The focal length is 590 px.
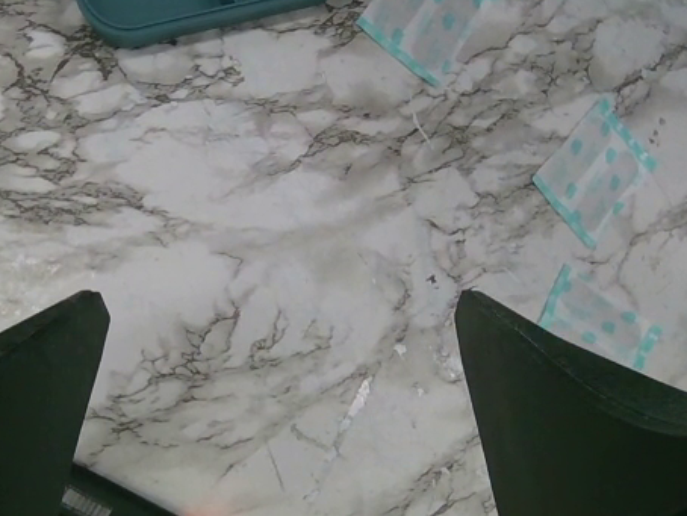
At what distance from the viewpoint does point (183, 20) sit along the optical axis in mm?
298

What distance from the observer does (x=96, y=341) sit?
141 mm

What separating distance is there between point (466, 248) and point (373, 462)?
0.459 feet

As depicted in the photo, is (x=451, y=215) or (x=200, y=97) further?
(x=451, y=215)

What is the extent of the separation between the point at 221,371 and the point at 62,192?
0.410ft

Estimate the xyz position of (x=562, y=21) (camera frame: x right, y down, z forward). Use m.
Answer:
(0.153, -0.166, 0.417)

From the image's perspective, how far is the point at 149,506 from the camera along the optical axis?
0.291m

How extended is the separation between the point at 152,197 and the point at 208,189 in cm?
3.0

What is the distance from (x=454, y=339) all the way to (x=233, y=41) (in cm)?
22.1

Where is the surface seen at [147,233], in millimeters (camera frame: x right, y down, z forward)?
(-104, -13, 309)

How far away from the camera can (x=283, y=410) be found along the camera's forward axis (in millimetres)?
329

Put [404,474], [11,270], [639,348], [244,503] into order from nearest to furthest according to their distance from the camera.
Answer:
[11,270]
[244,503]
[404,474]
[639,348]

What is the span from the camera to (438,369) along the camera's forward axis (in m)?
0.365

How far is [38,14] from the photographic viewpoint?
0.967 ft

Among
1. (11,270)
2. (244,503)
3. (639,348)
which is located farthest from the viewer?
(639,348)

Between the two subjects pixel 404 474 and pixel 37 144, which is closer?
pixel 37 144

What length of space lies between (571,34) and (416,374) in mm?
262

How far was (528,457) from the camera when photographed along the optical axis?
0.107m

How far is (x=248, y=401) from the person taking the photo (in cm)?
32.3

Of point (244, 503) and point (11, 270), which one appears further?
point (244, 503)

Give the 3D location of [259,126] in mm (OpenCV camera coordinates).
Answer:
(-48, -75, 334)

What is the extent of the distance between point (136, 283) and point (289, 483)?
137mm

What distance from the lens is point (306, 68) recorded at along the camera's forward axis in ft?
1.137
